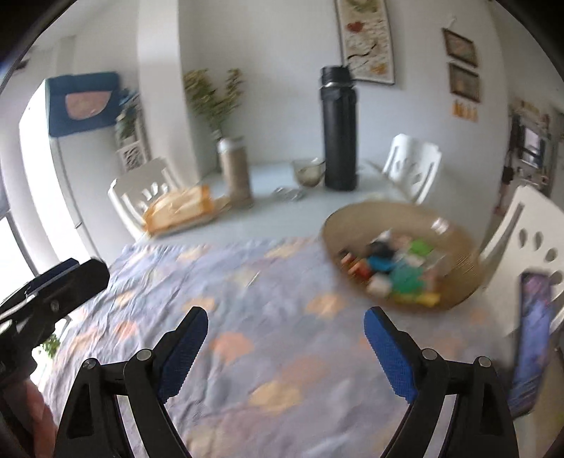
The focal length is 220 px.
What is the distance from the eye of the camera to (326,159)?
1.987ft

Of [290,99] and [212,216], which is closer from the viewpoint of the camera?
[212,216]

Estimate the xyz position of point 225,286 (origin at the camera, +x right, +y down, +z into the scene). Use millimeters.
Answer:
(-94, 58, 340)

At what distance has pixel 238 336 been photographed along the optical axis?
0.860ft

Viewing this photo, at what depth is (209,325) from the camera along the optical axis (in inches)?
10.96

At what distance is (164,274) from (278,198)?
0.382 metres

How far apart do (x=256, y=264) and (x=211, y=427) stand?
0.890ft

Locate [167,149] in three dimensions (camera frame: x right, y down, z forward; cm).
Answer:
(-52.9, -46.2, 81.2)

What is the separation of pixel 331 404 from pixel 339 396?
13 mm

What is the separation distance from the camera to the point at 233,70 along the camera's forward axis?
71.7 centimetres

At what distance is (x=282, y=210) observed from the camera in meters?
0.552

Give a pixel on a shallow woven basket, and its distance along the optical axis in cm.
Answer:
[351, 215], 37.6 cm

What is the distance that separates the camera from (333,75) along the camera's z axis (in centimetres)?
43.4

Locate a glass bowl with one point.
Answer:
(310, 172)

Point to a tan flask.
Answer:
(238,172)

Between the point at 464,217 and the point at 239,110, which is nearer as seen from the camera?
the point at 239,110

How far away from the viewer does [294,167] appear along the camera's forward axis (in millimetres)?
641

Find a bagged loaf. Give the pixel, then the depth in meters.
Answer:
(183, 208), 0.491 meters

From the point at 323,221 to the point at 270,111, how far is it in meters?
0.711

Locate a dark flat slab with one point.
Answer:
(532,338)

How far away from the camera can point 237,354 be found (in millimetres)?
240

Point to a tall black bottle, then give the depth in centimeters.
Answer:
(338,134), 52.1 centimeters

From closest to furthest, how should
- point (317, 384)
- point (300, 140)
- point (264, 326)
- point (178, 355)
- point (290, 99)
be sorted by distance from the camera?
point (178, 355), point (317, 384), point (264, 326), point (290, 99), point (300, 140)
